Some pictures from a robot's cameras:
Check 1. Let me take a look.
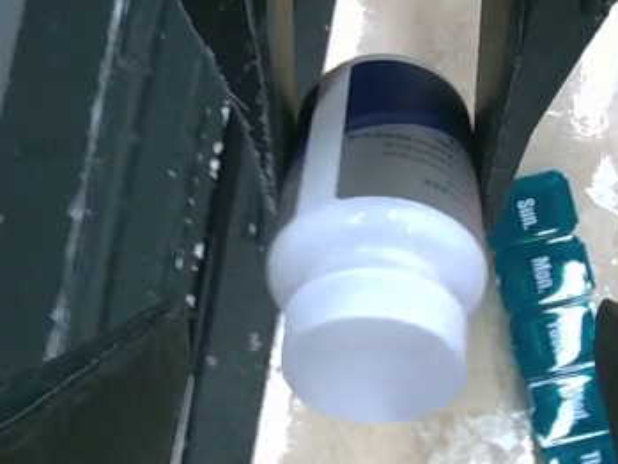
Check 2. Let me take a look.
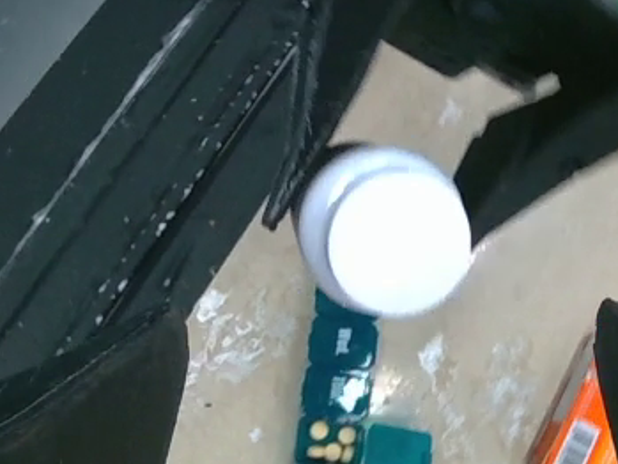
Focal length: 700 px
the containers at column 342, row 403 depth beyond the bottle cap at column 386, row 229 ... 0.22 m
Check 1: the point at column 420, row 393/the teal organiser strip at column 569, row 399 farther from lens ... the teal organiser strip at column 569, row 399
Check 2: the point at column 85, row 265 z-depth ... 0.43 m
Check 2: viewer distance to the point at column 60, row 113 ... 0.44 m
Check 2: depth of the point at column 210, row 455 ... 0.42 m
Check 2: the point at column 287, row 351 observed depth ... 0.43 m
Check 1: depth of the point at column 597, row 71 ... 0.31 m
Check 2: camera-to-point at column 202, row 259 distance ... 0.44 m
